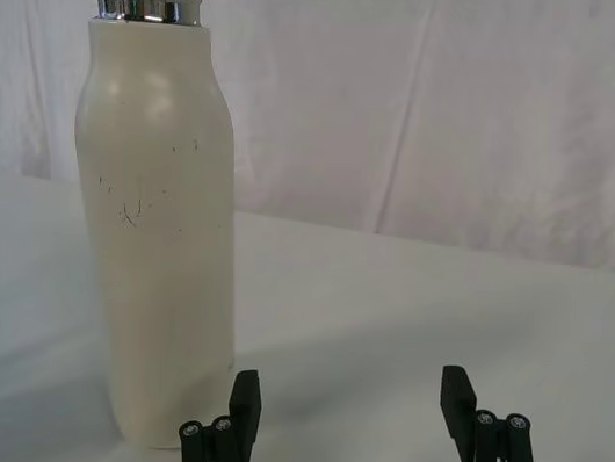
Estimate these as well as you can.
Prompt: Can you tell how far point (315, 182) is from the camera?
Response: ~59.3 cm.

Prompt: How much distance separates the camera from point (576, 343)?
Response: ~34.6 cm.

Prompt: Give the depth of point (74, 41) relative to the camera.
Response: ~63.7 cm.

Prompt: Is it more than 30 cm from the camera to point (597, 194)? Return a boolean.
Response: True

